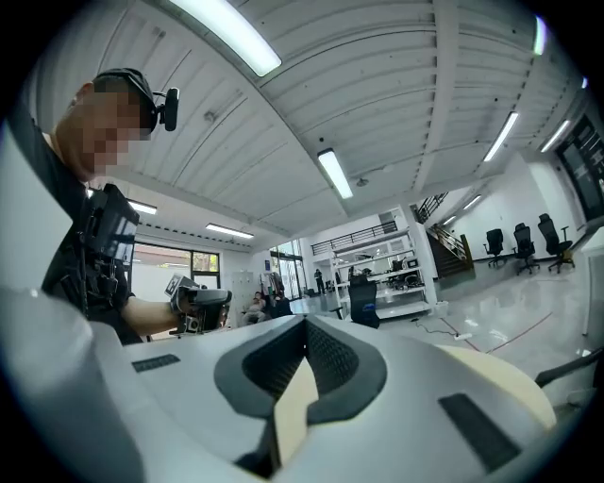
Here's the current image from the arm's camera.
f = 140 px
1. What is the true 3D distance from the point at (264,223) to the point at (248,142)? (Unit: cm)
224 centimetres
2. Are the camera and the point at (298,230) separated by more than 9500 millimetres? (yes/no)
No
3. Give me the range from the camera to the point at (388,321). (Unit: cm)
254 centimetres
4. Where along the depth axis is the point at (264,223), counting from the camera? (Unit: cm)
356 centimetres
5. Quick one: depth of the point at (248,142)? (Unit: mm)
1451 millimetres
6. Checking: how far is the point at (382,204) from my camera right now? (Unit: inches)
131 inches
